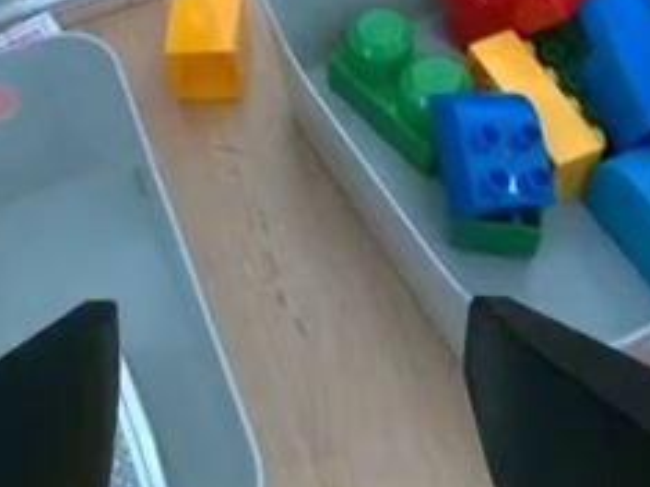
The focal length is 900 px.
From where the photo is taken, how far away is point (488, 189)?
31.3 centimetres

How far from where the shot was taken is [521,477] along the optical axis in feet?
0.311

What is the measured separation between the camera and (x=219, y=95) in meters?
0.391

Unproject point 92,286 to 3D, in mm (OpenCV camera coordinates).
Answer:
(-93, 17, 348)

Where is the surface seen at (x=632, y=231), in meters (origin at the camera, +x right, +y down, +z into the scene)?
(0.107, -0.005, 0.335)

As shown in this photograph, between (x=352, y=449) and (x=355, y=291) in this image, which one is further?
(x=355, y=291)

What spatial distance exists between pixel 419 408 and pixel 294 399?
44 mm

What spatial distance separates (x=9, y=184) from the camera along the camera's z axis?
360mm

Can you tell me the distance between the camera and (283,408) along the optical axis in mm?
325

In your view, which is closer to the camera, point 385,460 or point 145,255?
point 385,460

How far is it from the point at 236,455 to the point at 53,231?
12.2 centimetres

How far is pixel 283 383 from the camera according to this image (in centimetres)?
32.9

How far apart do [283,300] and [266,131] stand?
81 millimetres

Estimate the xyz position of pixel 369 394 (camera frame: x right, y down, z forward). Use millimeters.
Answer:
(14, 53, 327)

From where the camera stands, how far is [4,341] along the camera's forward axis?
1.105 ft

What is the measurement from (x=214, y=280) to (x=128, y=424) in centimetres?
7.3

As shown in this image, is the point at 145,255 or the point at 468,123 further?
the point at 145,255

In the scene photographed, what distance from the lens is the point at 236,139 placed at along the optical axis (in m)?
0.385

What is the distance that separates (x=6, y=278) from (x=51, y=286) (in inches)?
0.77

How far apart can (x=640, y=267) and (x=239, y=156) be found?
16.1 cm

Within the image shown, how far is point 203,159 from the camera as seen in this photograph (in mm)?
380
